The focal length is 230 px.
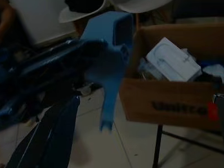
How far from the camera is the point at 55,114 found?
0.088 meters

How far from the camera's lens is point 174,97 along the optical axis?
0.541 meters

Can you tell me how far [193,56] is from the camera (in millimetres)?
705

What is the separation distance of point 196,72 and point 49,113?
2.106 ft

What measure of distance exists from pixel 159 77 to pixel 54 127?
660 millimetres

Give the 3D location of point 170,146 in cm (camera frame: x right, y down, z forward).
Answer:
(25.1, 26.8, 98.5)

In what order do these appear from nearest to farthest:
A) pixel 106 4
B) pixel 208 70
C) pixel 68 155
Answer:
pixel 68 155 < pixel 208 70 < pixel 106 4

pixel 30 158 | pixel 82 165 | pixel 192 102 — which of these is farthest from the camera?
pixel 82 165

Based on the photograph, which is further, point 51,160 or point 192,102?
point 192,102

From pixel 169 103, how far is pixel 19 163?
517 millimetres

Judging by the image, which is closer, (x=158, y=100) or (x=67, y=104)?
(x=67, y=104)

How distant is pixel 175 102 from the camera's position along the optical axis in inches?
21.61

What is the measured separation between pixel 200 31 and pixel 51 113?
2.394 ft

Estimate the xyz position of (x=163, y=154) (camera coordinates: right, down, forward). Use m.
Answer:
(0.219, 0.297, 0.965)

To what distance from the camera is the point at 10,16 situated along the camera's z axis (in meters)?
1.291

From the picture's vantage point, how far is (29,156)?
0.073 m

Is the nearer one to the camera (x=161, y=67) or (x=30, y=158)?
(x=30, y=158)

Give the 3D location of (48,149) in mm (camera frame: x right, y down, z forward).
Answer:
(-20, 21, 75)

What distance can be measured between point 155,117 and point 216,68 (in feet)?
0.791

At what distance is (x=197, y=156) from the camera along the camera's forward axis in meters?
0.912

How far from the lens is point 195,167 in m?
0.881

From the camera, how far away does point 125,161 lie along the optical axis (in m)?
1.001
